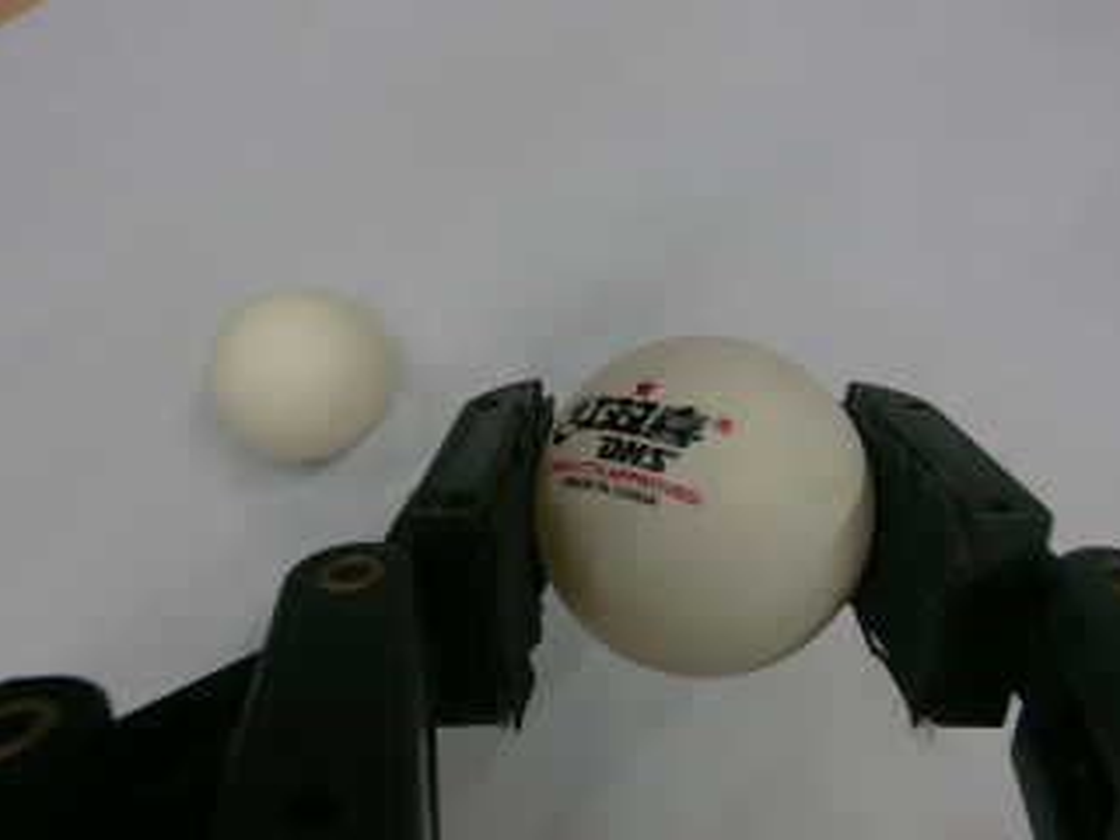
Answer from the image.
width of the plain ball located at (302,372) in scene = 0.038 m
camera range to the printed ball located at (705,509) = 0.070 m
